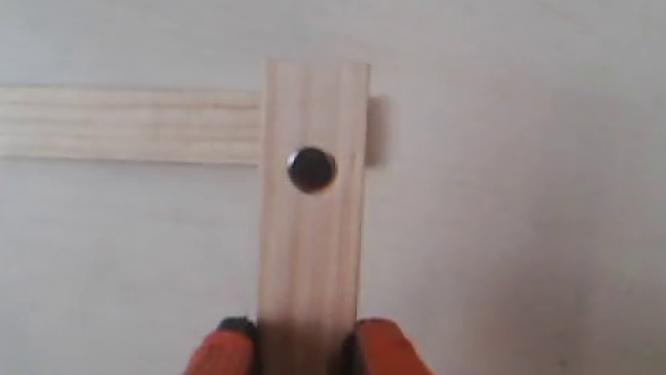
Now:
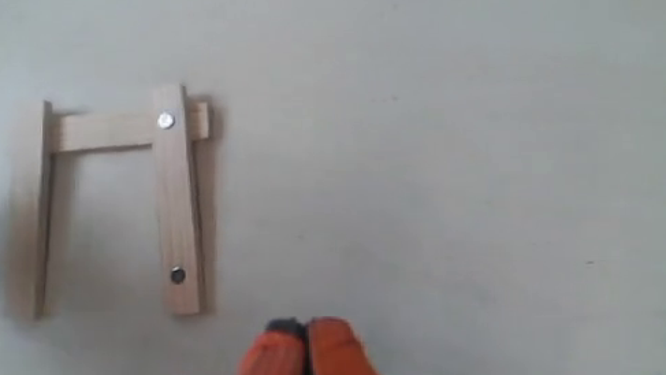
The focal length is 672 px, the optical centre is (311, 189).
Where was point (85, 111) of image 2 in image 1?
[111, 88]
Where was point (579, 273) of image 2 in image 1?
out of view
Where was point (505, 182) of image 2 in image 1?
out of view
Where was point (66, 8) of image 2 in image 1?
out of view
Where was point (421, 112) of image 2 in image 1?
out of view
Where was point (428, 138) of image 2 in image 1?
out of view
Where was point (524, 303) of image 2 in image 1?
out of view
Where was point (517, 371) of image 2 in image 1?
out of view
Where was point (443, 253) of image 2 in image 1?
out of view
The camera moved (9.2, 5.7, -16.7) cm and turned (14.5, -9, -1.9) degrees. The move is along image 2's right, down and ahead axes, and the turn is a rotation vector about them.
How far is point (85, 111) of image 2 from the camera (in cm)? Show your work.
Same point in image 1: (111, 88)
Lens distortion: small
Corrected for the turn = (111, 88) rotated by (-14.5, 9, 1.9) degrees = (224, 255)
Shift in y = 255 − 111 = 144 px
Pixels from centre = 255 − 189 = 66 px
Depth = (focal length × move down − pixels from centre × move ahead) ÷ shift = (672 × 5.7 − 66 × (-16.7)) ÷ 144 = (3830.4 − (-1102.2)) ÷ 144 = 4932.6 ÷ 144 = 34.3 cm
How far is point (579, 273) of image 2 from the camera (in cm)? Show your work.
Same point in image 1: out of view, so can't triangulate
Depth ≈ 27.5 cm
